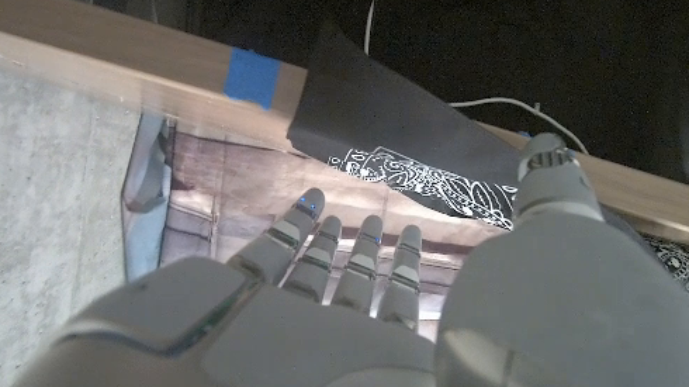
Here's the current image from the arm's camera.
width (the blue tape square located at (253, 76)): 2.5 centimeters
